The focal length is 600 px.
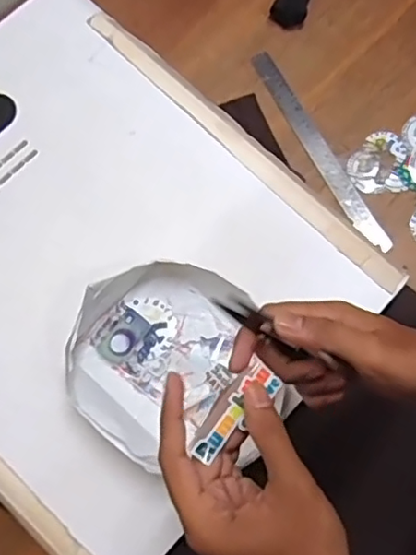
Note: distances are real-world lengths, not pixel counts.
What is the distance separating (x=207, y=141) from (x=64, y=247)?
0.174 metres

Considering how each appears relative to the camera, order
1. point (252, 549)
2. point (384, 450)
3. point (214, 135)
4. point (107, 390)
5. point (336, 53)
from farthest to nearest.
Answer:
point (336, 53), point (384, 450), point (214, 135), point (107, 390), point (252, 549)

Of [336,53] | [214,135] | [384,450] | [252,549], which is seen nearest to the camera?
[252,549]

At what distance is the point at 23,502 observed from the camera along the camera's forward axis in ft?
1.781

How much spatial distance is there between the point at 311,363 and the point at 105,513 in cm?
25.1

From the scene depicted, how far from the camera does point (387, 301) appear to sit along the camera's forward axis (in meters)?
0.553

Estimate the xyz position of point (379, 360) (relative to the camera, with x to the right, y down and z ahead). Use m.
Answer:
(0.104, 0.050, 0.354)

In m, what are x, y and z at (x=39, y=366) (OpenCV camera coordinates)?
(-0.152, 0.081, 0.572)

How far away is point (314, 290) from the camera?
0.564m

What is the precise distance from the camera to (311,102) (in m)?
0.787

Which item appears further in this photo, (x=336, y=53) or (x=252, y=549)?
(x=336, y=53)

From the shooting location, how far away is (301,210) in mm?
581

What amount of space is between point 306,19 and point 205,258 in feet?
1.469

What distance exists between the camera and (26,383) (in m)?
0.568

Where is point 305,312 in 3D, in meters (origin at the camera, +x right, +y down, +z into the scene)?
(0.064, 0.023, 0.389)

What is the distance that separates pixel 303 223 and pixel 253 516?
306 millimetres

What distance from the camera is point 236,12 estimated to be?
2.769ft

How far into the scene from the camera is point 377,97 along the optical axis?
786mm

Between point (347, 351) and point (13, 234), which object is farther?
point (13, 234)

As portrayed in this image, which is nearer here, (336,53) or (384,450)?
(384,450)

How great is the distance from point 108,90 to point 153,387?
30.6 centimetres

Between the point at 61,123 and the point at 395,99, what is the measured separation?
440 mm

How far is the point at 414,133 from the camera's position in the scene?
76.7 centimetres
